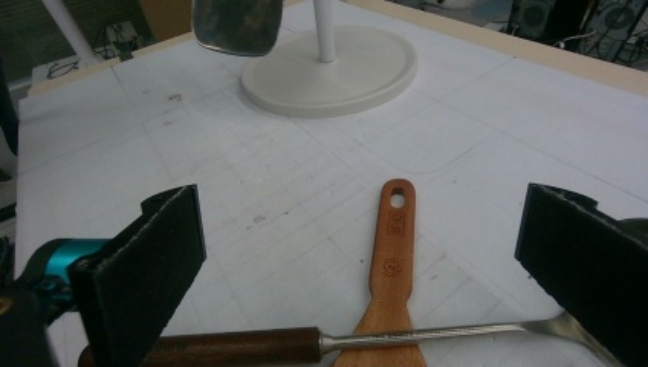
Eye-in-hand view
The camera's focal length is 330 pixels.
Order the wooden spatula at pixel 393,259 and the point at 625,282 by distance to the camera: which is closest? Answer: the point at 625,282
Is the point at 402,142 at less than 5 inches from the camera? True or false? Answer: false
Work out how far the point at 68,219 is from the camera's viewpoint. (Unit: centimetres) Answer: 27.2 centimetres
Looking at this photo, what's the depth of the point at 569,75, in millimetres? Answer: 336 millimetres
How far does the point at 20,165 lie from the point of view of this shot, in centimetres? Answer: 33.6 centimetres
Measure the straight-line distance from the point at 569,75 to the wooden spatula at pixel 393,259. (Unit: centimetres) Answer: 29.2 centimetres
